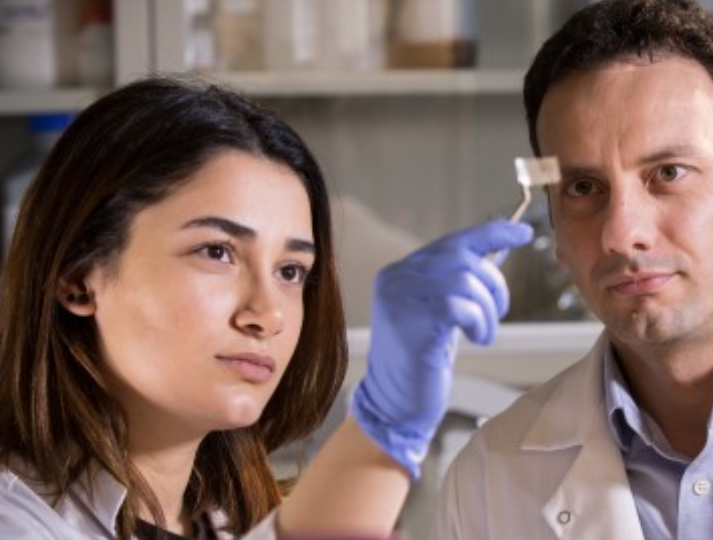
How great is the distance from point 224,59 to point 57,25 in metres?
0.28

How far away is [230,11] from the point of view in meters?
2.91

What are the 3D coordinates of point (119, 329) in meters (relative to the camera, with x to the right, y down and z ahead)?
(-0.22, 0.06, 1.63)

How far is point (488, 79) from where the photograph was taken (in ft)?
9.49

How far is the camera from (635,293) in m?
1.69

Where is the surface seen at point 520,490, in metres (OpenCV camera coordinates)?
(0.17, 0.23, 1.77)

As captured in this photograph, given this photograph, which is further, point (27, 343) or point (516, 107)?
point (516, 107)

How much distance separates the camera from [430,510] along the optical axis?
291 centimetres

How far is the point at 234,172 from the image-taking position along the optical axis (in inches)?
65.2

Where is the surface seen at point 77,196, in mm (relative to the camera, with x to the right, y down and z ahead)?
(-265, -70, 1675)

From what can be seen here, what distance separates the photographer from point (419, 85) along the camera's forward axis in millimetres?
2886

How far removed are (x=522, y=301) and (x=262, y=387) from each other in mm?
1414

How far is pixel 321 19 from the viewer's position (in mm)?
2906

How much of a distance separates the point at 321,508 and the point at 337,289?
1.60 feet

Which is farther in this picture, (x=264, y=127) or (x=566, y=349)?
(x=566, y=349)

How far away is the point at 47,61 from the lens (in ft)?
9.50

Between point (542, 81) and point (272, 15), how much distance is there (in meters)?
1.14

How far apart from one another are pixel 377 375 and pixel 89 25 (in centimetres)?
172

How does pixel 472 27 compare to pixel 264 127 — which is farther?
pixel 472 27

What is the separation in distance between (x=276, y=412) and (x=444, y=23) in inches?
49.5

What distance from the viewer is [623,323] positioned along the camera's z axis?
1.69 meters
